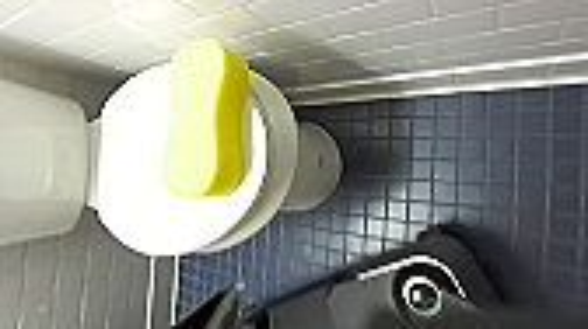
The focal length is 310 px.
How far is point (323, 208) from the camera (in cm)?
89.0
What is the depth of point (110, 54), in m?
0.681
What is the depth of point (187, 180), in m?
0.433
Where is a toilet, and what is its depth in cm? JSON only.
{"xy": [78, 162], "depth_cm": 69.9}
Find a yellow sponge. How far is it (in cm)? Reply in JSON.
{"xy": [208, 78], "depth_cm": 43.3}
